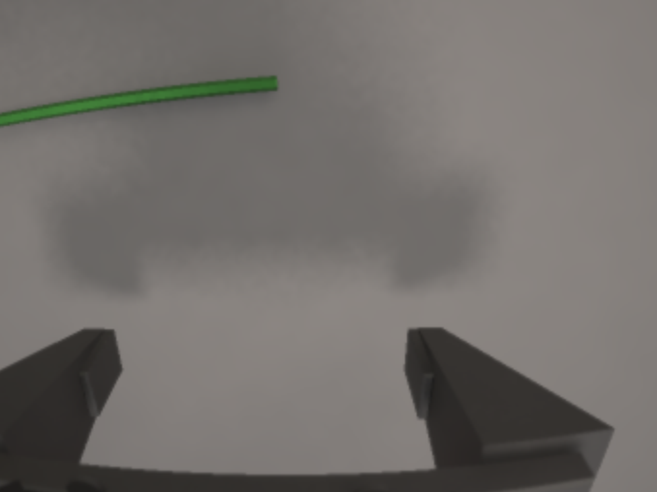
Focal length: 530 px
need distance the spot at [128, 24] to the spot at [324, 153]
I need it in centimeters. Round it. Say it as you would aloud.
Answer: five centimetres
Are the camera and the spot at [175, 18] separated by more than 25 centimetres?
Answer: no
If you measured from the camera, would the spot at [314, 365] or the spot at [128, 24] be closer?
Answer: the spot at [128, 24]
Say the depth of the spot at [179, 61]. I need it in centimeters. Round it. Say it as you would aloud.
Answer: ten centimetres
